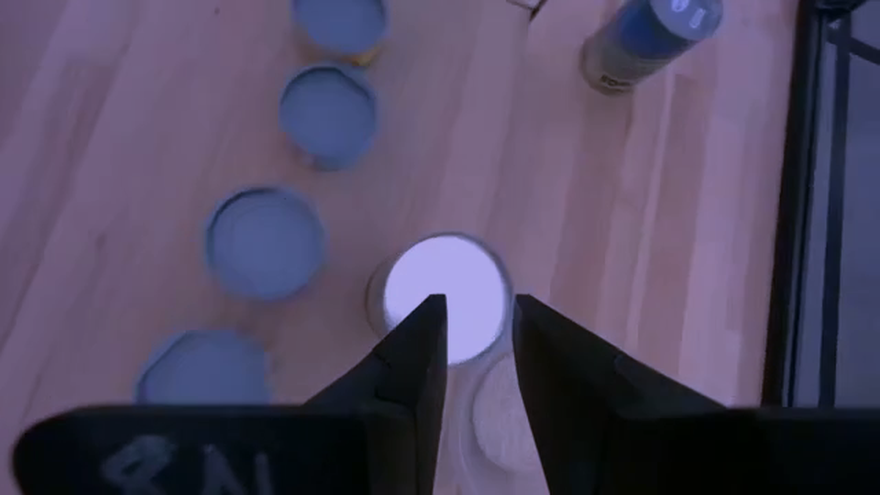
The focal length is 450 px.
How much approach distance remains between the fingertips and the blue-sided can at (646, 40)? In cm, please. 30.0cm forward.
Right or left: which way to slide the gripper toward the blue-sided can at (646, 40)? Right, judging by the image.
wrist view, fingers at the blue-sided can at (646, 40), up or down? Nudge it up.
